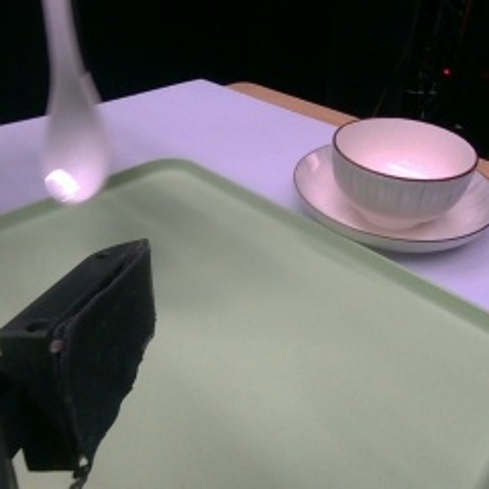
Input: Planning a pinch grasp: is the white bowl at 406,161 narrower than the 20 centimetres finger gap?
Output: yes
Input: The white bowl at 406,161 or the pale green tray at 331,377: which one is nearer the camera?
Output: the pale green tray
Input: What distance separates the white dark-rimmed plate at 457,229 from the camera? Give it in cm. Say it as you would aloud.
Output: thirty-six centimetres
Input: What's the spatial distance between the pale green tray at 331,377 and the white dark-rimmed plate at 457,229? Give it in cm. Say it as you would aloud.
Output: eighteen centimetres
